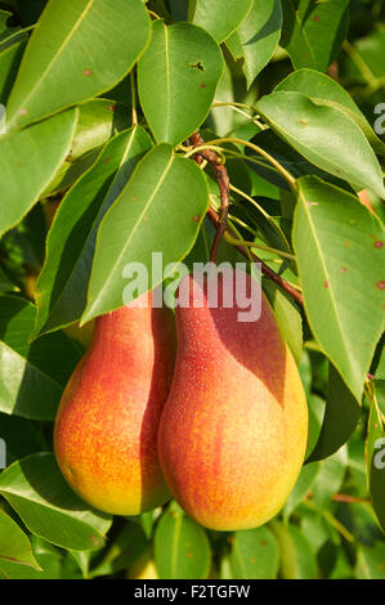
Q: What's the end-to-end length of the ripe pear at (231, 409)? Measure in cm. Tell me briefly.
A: About 10.0 cm.
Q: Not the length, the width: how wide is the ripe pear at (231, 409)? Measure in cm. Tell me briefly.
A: 5.7 cm wide.
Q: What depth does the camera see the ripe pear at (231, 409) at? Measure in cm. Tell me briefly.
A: Depth: 46.3 cm.
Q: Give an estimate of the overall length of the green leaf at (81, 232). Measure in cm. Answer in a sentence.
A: I'd say 9.2 cm.
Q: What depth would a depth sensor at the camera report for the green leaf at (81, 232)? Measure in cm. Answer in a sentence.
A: That's 48.0 cm.
